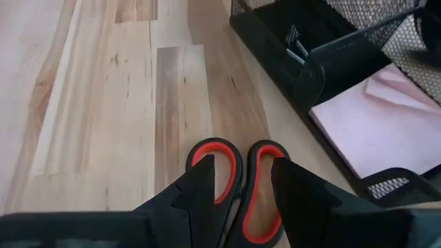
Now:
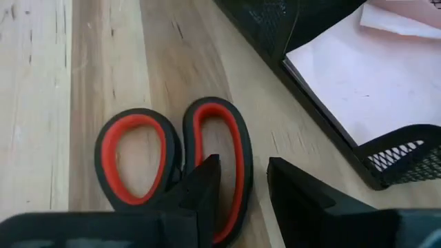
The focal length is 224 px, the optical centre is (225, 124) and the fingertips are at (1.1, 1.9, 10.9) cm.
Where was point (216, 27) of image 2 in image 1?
[259, 82]
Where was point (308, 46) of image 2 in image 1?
[328, 104]
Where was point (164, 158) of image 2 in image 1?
[233, 177]
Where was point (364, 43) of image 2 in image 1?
[368, 107]
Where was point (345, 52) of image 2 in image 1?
[355, 111]
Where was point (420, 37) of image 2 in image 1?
[407, 106]
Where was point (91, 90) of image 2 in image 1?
[170, 120]
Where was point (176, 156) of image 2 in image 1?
[240, 178]
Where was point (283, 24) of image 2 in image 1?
[314, 86]
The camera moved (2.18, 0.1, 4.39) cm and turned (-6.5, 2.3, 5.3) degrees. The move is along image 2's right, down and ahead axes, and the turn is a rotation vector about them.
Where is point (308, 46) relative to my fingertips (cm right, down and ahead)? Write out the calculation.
Match in image 1: (328, 104)
Lens distortion: small
Corrected for the turn = (328, 104) rotated by (6.5, -2.3, -5.3) degrees = (316, 70)
Disparity in y = 70 − 46 = 24 px
Pixels from centre = 70 − 124 = -54 px
Depth = (focal length × move down − pixels from centre × move ahead) ÷ disparity = (224 × 0.1 − (-54) × 4.39) ÷ 24 = (22.4 − (-237.06)) ÷ 24 = 259.46 ÷ 24 = 10.8 cm
Right of the camera = (x − centre x) × depth ÷ focal length = (308 − 225) × 10.8 ÷ 224 = 4.0 cm
Down from the camera = (y − centre y) × depth ÷ focal length = (46 − 124) × 10.8 ÷ 224 = -3.8 cm
Offset = (right, down, depth) − fingertips = (4.0, -3.8, 10.8) − (1.1, 1.9, 10.9) = (2.9, -5.7, -0.1) cm
Is that point where the fingertips would close? no
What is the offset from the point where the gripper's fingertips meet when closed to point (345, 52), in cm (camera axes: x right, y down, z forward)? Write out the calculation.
Match in image 1: (355, 111)
Lens distortion: small
Corrected for the turn = (355, 111) rotated by (6.5, -2.3, -5.3) degrees = (342, 74)
Disparity in y = 74 − 52 = 22 px
Pixels from centre = 74 − 124 = -50 px
Depth = (focal length × move down − pixels from centre × move ahead) ÷ disparity = (224 × 0.1 − (-50) × 4.39) ÷ 22 = (22.4 − (-219.5)) ÷ 22 = 241.9 ÷ 22 = 11.0 cm
Right of the camera = (x − centre x) × depth ÷ focal length = (345 − 225) × 11.0 ÷ 224 = 5.9 cm
Down from the camera = (y − centre y) × depth ÷ focal length = (52 − 124) × 11.0 ÷ 224 = -3.5 cm
Offset = (right, down, depth) − fingertips = (5.9, -3.5, 11.0) − (1.1, 1.9, 10.9) = (4.8, -5.4, 0.1) cm
Is that point where the fingertips would close? no
